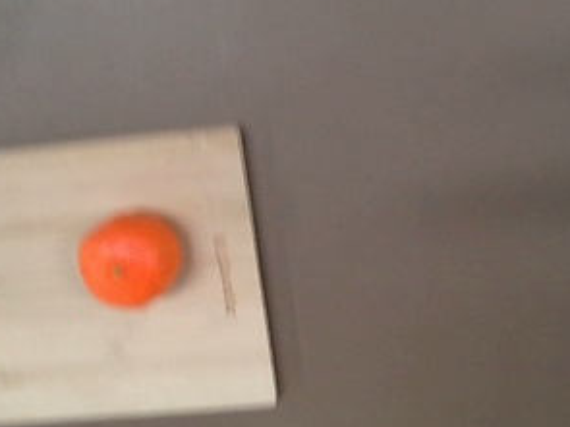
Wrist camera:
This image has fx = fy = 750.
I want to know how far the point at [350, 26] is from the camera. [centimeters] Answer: 56.3
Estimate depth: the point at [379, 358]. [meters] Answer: 0.635
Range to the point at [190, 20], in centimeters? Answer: 57.3
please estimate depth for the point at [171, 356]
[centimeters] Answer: 64.0
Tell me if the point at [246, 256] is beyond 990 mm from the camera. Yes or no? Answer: No
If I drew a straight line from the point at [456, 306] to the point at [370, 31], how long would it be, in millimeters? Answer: 234
